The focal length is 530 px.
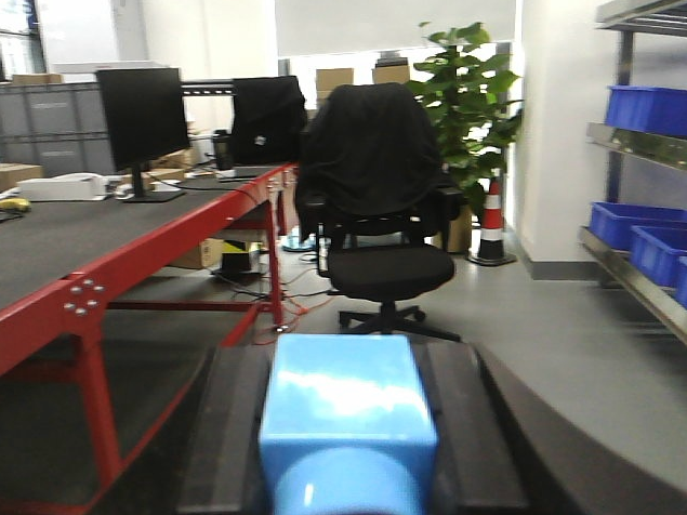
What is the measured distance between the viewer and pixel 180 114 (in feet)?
6.77

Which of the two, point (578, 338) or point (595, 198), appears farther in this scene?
point (595, 198)

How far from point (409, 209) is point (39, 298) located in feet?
4.89

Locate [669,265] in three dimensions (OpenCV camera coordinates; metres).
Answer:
(1.127, 0.027, 1.885)

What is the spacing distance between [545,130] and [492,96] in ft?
1.75

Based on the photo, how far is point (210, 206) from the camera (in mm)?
1787

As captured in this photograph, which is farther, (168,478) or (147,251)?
(147,251)

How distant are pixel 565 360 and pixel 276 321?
123.5 centimetres

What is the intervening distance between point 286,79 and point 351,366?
99.72 inches

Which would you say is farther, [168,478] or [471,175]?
[471,175]

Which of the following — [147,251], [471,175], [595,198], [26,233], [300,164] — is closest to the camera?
[147,251]

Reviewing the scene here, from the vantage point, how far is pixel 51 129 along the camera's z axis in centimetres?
234.1

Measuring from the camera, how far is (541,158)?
2690 mm

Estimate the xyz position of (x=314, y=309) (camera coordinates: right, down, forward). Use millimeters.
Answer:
(-146, 263, 2694)

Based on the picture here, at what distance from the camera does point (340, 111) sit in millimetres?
2222

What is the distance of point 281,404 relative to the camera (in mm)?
89

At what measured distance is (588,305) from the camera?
101.46 inches

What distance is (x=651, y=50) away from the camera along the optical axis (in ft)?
8.01

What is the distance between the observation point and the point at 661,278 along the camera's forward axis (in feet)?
6.30

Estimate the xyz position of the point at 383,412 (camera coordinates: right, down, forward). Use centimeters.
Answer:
(0.6, 2.5, 8.7)

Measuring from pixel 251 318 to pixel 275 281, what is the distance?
0.20 meters

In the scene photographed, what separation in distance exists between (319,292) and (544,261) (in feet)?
3.93

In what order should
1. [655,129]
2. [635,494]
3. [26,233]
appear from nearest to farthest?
[635,494] < [26,233] < [655,129]
